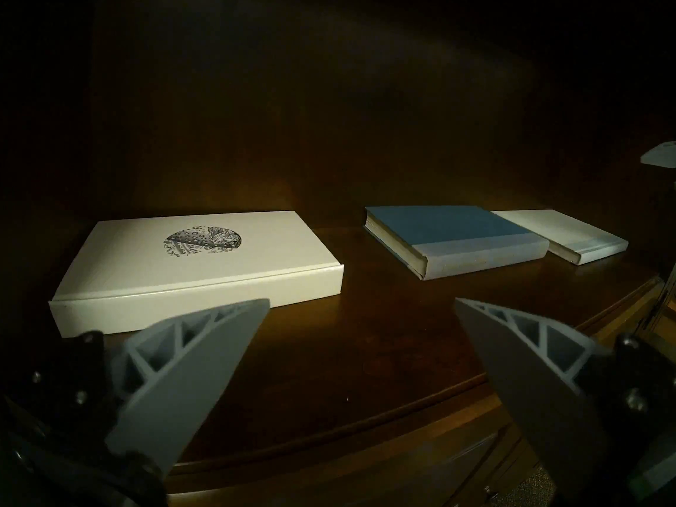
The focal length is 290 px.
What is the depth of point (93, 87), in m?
0.240
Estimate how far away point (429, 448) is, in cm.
17.2
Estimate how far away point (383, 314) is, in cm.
26.0
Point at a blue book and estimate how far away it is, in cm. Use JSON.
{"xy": [441, 241], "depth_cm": 35.6}
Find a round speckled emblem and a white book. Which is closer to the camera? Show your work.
Round speckled emblem: pixel (197, 239), depth: about 27.8 cm
White book: pixel (577, 241), depth: about 46.2 cm
Compare the depths: 27.8 < 46.2
Answer: round speckled emblem
